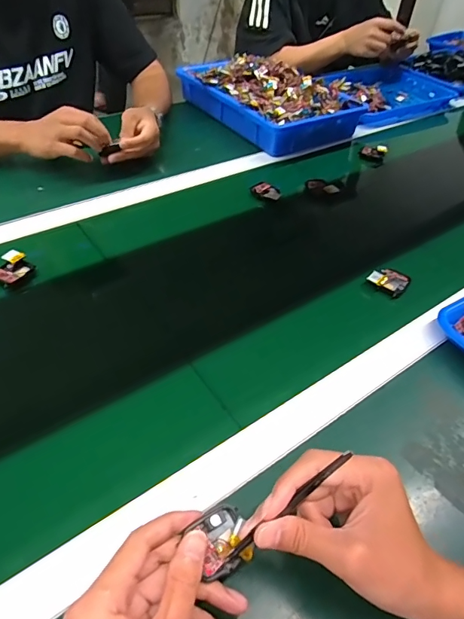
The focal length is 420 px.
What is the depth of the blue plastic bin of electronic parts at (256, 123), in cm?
90.2
